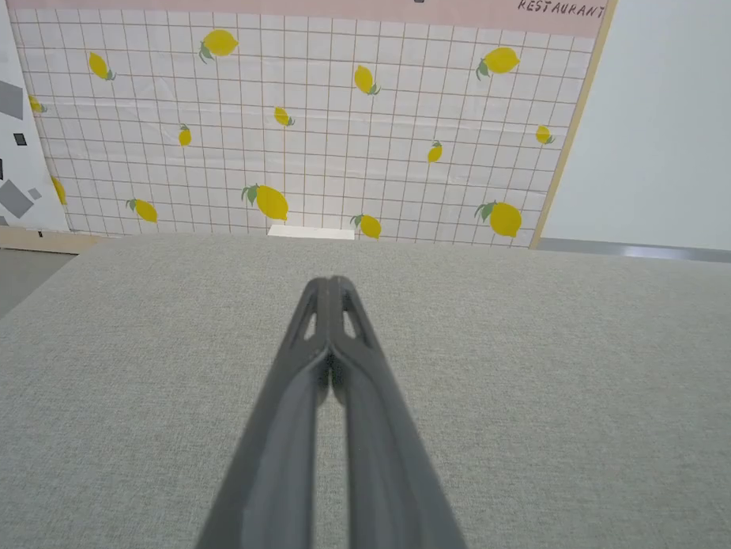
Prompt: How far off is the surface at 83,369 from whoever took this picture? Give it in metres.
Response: 0.262 m

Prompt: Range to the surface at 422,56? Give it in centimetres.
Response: 80.0 cm

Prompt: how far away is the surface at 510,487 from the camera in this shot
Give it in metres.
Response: 0.225 m

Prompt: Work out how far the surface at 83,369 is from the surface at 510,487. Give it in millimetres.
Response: 295 mm

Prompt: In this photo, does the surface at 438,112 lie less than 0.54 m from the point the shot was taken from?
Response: No

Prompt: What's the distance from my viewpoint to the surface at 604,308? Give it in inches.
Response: 15.3 in

